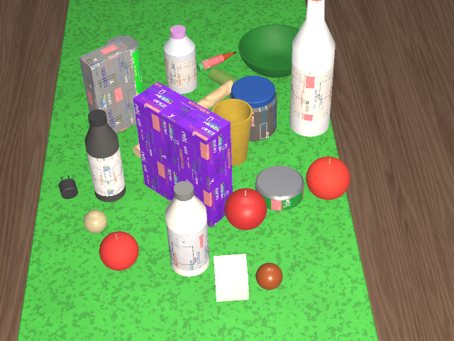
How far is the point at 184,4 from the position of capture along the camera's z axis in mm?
1917

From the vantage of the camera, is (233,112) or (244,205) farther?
(233,112)

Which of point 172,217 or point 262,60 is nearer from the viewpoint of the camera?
point 172,217

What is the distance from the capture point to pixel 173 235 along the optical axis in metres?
1.289

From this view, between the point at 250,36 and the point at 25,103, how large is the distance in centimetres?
143.7

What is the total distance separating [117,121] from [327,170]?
0.425 meters

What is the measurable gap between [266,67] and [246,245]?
0.483m

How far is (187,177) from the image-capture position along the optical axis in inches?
54.44

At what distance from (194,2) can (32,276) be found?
0.830m

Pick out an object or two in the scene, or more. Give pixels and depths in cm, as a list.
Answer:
- cup (238,131): 146.2 cm
- ball (269,275): 129.7 cm

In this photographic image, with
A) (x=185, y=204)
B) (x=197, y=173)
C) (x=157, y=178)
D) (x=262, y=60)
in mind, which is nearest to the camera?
(x=185, y=204)

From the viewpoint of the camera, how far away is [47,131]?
285.2 centimetres

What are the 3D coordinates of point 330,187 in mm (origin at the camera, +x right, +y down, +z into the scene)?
(175, 28, 1416)

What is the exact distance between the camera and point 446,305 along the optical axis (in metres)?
2.291

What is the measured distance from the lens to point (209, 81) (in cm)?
171.1

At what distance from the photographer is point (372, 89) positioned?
2.967 metres

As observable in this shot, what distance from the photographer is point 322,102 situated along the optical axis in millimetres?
1530

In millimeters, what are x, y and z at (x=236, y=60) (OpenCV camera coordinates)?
(20, -233, 1761)
